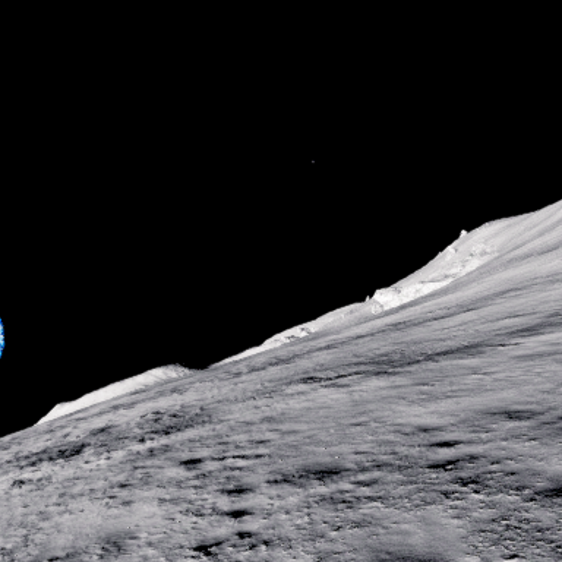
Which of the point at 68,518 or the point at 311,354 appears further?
the point at 311,354

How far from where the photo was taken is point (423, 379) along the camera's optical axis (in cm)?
1558

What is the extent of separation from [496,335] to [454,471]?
1404cm

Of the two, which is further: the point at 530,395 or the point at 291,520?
the point at 530,395

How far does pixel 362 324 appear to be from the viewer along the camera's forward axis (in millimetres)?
52776

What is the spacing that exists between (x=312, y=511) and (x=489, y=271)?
56.9 meters

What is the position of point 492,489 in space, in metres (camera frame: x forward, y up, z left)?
(6.89, -3.02, -3.03)

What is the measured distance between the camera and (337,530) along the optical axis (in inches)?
267

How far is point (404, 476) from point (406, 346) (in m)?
17.1

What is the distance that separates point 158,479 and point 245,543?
573 centimetres

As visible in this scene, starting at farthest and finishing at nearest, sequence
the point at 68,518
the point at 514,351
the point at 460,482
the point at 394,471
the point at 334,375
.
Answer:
1. the point at 334,375
2. the point at 514,351
3. the point at 68,518
4. the point at 394,471
5. the point at 460,482

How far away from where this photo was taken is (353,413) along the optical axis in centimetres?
1350

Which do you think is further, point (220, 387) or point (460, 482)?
point (220, 387)

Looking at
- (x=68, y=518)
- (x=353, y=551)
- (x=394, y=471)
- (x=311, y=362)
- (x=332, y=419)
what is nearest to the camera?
(x=353, y=551)

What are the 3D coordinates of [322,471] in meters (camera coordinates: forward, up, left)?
(9.36, -3.81, -0.81)

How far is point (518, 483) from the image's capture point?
6.88 m

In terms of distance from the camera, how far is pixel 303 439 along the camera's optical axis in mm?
12093

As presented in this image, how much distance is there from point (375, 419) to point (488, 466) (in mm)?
4675

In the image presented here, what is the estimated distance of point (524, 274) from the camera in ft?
141

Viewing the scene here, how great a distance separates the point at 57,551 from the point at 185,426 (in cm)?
1035

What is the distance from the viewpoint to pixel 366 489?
7.98 meters

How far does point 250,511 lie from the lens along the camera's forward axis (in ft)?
27.3

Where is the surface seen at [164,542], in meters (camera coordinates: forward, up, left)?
(8.00, -4.50, 2.01)
